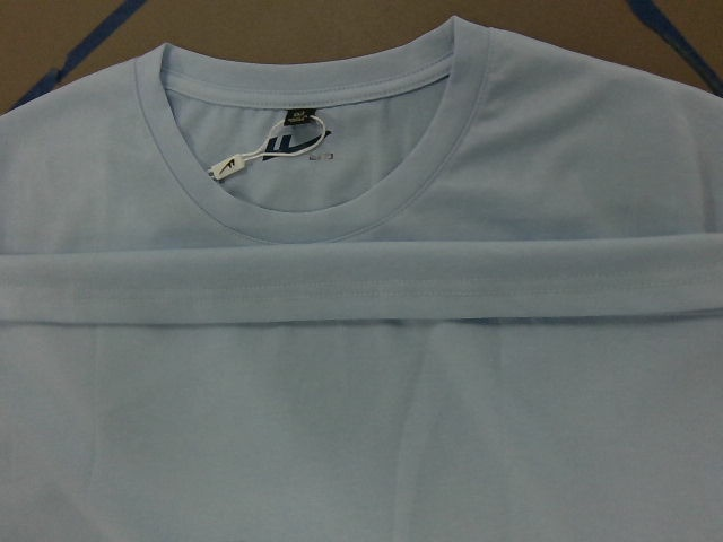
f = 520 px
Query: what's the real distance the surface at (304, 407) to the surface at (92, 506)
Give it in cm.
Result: 14.3 centimetres.
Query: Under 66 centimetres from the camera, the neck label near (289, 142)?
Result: Yes.
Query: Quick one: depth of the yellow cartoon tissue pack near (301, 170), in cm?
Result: No yellow cartoon tissue pack in view, so I can't say.
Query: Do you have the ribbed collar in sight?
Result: Yes.
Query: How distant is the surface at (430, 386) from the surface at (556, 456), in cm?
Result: 6.7 centimetres.
